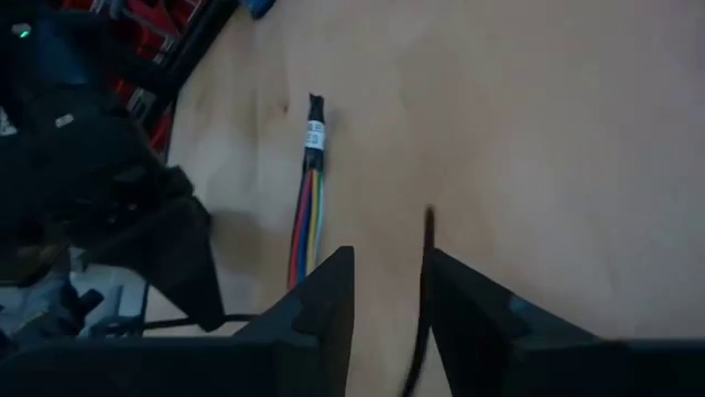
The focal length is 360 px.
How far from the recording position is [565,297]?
0.10m

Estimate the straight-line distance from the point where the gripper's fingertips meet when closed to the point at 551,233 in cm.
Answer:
5.2

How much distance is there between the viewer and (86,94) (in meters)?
0.21

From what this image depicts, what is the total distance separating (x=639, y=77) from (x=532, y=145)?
3.4 cm

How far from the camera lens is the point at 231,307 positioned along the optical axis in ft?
0.79

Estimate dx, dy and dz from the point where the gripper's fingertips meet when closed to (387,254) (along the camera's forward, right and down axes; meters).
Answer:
(0.049, 0.003, 0.005)

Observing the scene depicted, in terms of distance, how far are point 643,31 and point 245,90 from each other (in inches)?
11.65

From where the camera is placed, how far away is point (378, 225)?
16.7cm

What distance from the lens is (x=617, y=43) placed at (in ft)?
0.37

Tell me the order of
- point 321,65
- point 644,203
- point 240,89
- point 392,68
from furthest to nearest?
point 240,89 > point 321,65 > point 392,68 > point 644,203

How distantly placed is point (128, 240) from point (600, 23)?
231mm

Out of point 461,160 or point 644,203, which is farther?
point 461,160

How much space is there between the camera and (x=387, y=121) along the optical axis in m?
0.18

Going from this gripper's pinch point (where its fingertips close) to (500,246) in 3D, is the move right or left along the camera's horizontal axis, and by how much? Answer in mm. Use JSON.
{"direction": "right", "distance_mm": 39}

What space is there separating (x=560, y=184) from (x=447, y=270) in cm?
5.6

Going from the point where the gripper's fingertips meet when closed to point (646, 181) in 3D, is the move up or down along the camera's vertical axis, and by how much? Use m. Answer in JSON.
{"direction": "up", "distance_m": 0.024}

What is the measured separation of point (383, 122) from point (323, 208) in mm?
57

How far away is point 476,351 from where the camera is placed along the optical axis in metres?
0.07

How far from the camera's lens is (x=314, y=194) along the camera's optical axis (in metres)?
0.20

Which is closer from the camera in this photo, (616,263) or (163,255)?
(616,263)

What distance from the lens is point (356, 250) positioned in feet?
0.56

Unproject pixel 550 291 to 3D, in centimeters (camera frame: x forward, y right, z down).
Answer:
(10.8, 5.9, 2.8)

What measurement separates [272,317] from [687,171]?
11.0 centimetres

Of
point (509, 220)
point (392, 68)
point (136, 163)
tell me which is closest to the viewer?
point (509, 220)

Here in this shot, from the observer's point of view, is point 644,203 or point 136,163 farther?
point 136,163

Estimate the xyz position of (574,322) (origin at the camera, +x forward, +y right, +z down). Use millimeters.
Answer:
(101, 62, 35)

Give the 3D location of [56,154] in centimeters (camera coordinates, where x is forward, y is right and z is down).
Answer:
(14.1, -11.8, -1.8)
